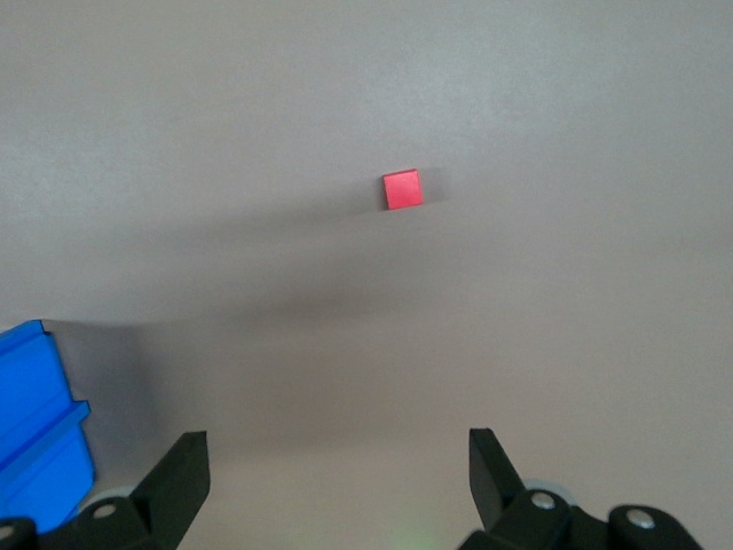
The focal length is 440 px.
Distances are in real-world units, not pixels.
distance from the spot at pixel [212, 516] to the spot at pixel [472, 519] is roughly 36.0 cm
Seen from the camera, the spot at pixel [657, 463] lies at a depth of 56.7 cm.
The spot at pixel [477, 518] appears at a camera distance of 59.9 cm.
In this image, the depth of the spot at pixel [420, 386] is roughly 54.8 cm.
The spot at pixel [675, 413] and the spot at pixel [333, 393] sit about 42.6 cm from each other.
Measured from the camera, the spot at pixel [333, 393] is 55.4 cm away.
